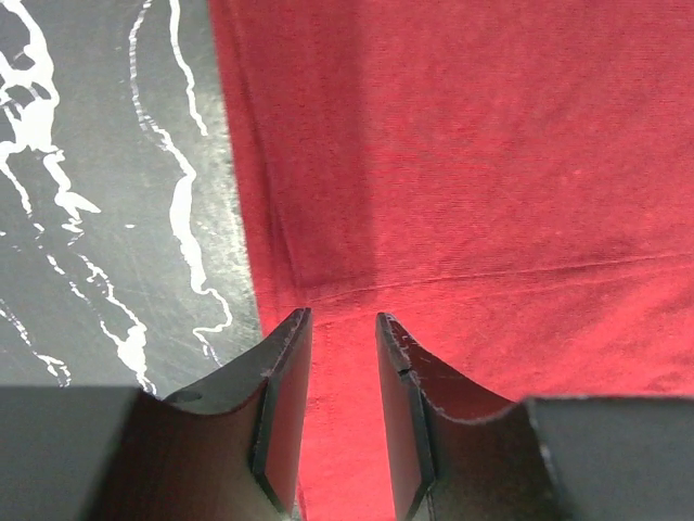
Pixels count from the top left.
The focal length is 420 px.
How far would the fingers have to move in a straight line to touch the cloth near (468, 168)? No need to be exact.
67mm
